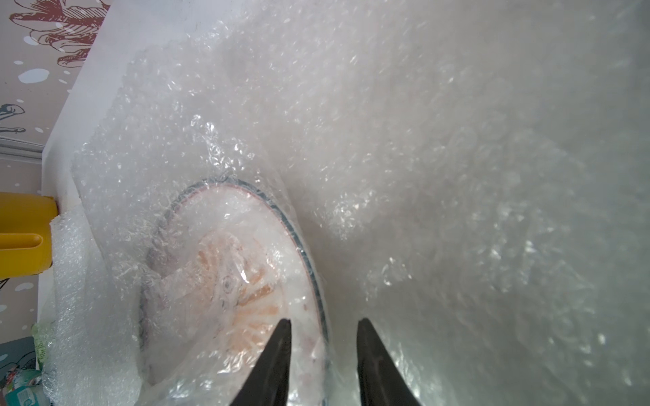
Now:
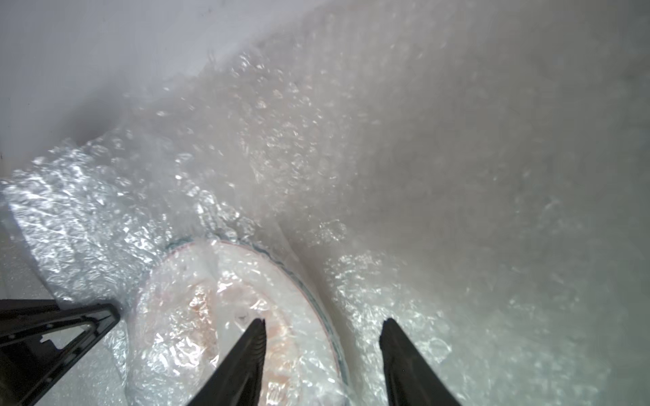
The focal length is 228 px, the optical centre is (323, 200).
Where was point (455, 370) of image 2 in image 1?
[369, 276]
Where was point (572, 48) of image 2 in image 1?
out of view
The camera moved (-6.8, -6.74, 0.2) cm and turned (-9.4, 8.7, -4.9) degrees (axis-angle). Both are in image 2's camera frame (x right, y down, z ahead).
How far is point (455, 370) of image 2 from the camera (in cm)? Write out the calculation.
In image 1: (369, 276)
Lens distortion: small, but non-square pixels can throw off triangulation
Depth ~ 12.2 cm
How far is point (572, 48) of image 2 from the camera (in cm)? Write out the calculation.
In image 1: out of view, so can't triangulate
Depth ~ 10.1 cm
